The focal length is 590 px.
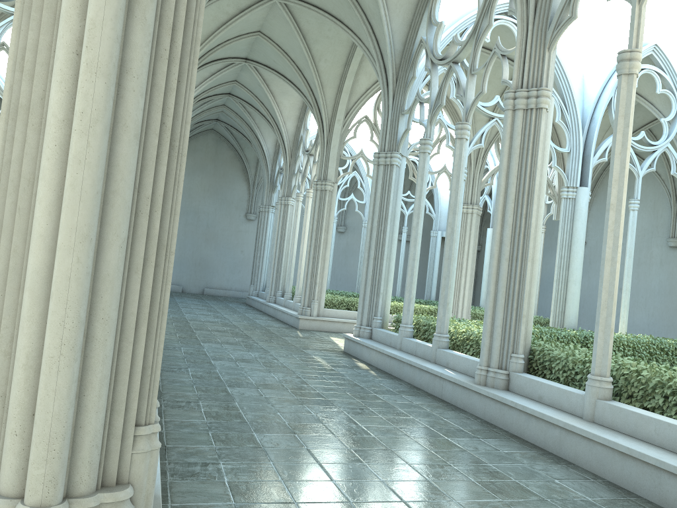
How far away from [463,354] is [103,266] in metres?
6.88

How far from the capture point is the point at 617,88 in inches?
233

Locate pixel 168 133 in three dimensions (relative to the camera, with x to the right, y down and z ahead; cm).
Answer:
(-68, -48, 237)

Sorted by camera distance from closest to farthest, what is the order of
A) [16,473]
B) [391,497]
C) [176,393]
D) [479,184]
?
1. [16,473]
2. [391,497]
3. [176,393]
4. [479,184]

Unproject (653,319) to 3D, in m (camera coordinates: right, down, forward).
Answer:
(11.06, 2.29, 20.59)

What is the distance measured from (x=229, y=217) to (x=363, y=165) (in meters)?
7.13

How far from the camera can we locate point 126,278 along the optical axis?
2.28 metres

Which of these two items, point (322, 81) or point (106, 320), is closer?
point (106, 320)

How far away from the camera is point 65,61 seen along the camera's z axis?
2135 mm

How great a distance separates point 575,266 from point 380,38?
6451 mm

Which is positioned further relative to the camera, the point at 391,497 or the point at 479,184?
the point at 479,184

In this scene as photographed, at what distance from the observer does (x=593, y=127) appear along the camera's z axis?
43.6ft

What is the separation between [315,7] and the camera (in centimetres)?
1296

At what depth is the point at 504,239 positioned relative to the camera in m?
7.27

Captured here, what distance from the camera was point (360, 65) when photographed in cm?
1542

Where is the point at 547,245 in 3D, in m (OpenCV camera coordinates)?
(9.48, -0.37, 26.57)

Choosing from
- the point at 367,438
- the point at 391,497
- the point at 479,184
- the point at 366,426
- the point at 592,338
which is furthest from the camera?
the point at 479,184

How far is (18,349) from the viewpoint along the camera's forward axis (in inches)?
83.1

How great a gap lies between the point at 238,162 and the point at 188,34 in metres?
26.3

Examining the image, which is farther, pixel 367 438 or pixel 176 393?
pixel 176 393

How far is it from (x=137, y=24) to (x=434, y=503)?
3.49m

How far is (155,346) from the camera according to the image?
94.6 inches

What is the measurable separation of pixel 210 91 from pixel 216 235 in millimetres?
9317
